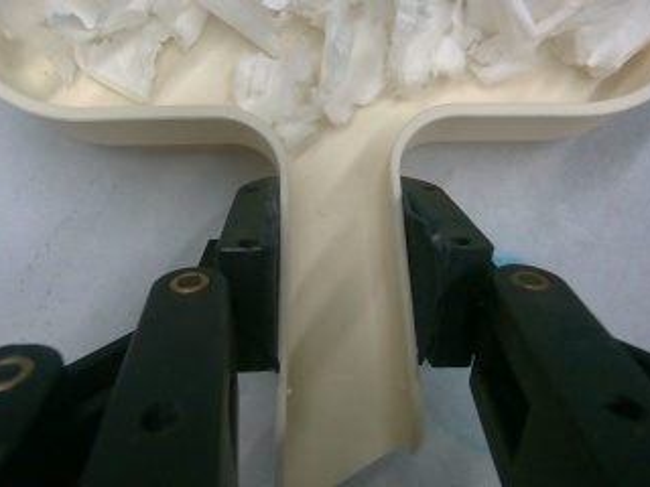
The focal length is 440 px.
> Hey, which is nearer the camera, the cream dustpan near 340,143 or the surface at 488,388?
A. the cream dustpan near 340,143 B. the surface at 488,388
B
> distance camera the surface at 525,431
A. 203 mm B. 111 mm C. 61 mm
C
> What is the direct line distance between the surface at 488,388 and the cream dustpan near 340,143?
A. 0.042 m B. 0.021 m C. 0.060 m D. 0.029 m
C
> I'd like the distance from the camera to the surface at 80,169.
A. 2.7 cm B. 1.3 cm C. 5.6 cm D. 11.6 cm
D
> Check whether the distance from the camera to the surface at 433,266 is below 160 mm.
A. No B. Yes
B
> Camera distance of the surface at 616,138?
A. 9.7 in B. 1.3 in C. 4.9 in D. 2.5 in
C
